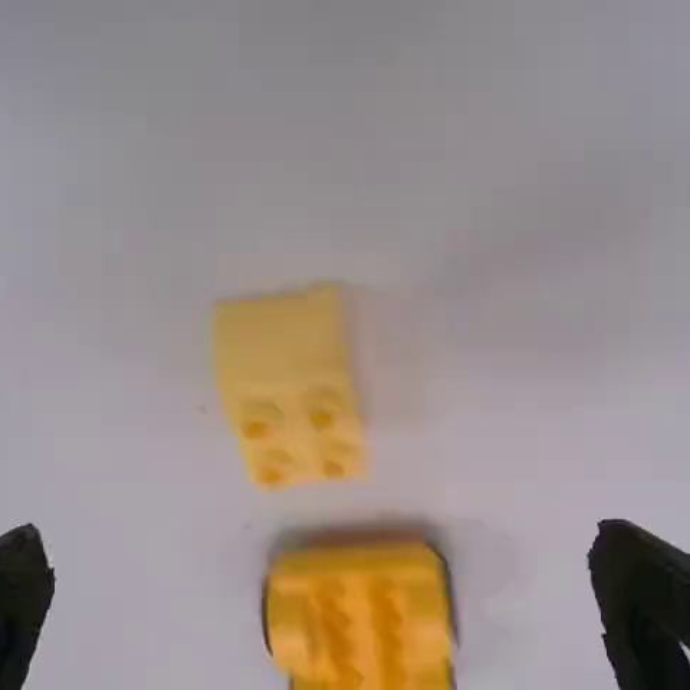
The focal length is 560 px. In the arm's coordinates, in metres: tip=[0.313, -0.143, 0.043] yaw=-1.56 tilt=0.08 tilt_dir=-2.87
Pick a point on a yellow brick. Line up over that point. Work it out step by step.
Yellow brick: at (286, 381)
Where the gripper would land: (317, 389)
Error right in the image ≈ -0.008 m
Error up in the image ≈ 0.002 m
Image right, in the arm's axes = (cos(yaw), sin(yaw)) = (cos(-1.56), sin(-1.56)) = (0.011, -1.000)
Image up, in the arm's axes = (-sin(yaw), cos(yaw)) = (1.000, 0.011)
Move = error right * image right + error up * image up = -0.008 * (0.011, -1.000) + 0.002 * (1.000, 0.011) = (0.002, 0.008) m
New position = tip + move = (0.313, -0.143) + (0.002, 0.008) = (0.315, -0.135) m
Distance to move = sqrt(0.002^2 + 0.008^2) = 0.008 m
Lined up already (within 0.02 m)? 0.008 < 0.02, so yes
